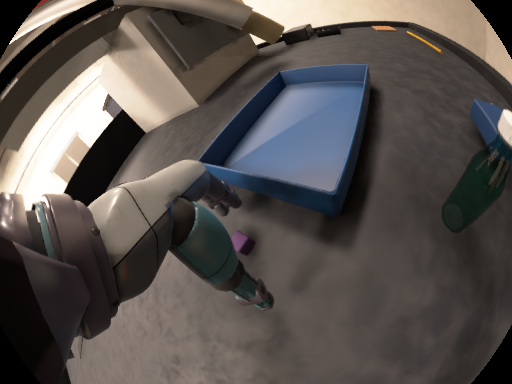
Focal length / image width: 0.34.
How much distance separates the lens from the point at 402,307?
0.112 metres

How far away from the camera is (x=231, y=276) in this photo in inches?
4.36

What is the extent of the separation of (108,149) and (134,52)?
0.870 meters

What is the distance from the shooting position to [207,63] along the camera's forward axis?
0.818 metres

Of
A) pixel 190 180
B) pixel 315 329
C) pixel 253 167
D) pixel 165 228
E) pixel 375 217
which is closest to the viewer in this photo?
pixel 165 228

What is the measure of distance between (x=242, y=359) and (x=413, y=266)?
0.243 metres

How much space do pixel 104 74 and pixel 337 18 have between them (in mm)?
4286

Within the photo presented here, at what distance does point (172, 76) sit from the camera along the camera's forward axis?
0.682 m

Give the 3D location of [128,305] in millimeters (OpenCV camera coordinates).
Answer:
(-324, 289, 290)

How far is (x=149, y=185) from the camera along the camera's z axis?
0.260 ft

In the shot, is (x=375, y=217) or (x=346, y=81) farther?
(x=346, y=81)

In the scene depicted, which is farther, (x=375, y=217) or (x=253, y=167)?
(x=253, y=167)

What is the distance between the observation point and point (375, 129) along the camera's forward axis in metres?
0.255

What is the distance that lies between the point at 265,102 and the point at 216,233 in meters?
0.447

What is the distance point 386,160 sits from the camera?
0.216 metres

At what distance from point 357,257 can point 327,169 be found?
0.141 metres

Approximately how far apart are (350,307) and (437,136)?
32.2cm

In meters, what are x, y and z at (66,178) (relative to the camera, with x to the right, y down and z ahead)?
(-5.223, -0.372, 2.706)

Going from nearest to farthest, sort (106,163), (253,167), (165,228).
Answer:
(165,228), (253,167), (106,163)

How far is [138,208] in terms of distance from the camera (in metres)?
0.067

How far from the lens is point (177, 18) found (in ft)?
1.672

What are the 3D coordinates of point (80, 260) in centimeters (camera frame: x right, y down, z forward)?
(-5.5, 2.2, 3.1)
